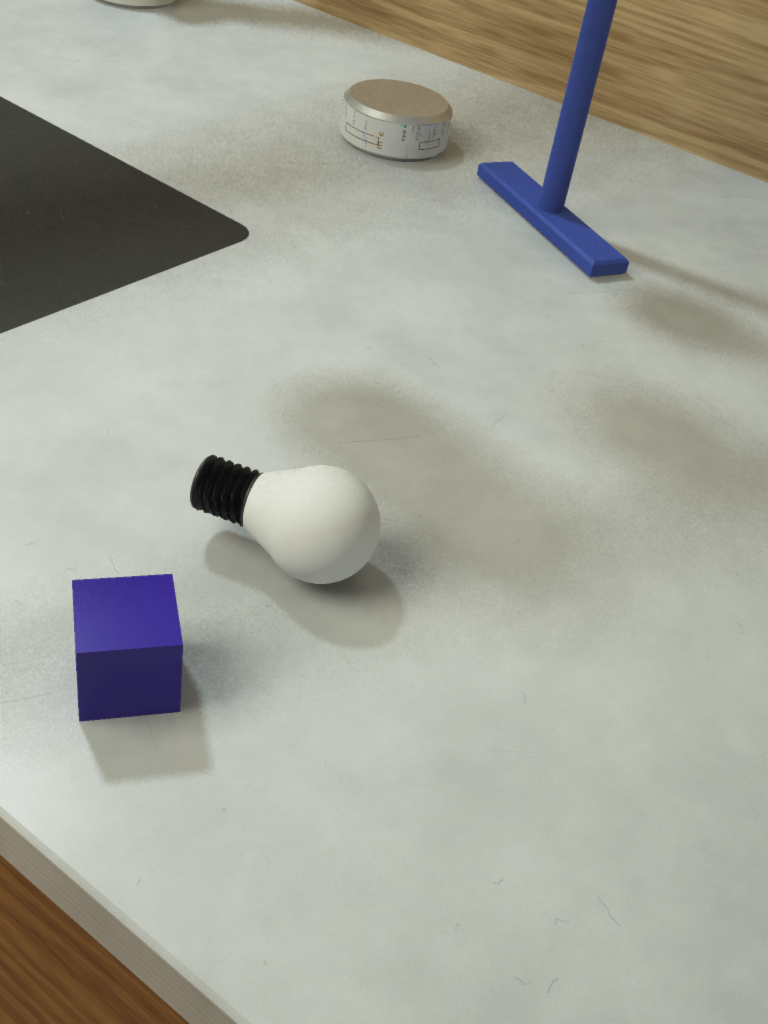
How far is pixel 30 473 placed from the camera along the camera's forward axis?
0.52 meters

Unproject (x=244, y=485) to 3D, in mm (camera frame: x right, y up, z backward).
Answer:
(-59, 11, -479)

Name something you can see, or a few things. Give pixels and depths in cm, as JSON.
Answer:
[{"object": "block", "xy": [127, 646], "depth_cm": 39.8}]

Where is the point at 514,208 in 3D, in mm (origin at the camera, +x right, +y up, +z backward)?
(95, 221, -818)

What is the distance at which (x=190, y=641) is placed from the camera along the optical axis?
0.45 m

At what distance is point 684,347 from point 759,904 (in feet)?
1.28

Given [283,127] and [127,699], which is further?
[283,127]

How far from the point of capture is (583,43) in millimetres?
725

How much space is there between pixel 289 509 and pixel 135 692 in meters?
0.10

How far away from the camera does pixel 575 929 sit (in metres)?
0.38

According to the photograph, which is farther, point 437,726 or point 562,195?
point 562,195

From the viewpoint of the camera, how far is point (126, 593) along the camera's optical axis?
41.8cm

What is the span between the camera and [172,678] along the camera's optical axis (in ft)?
1.35

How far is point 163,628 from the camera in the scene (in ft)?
1.33

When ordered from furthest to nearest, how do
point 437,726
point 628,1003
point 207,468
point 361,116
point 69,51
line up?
point 69,51 → point 361,116 → point 207,468 → point 437,726 → point 628,1003

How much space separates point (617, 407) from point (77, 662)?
1.171 ft

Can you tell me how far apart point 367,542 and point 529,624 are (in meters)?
0.08

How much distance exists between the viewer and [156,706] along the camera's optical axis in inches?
16.55
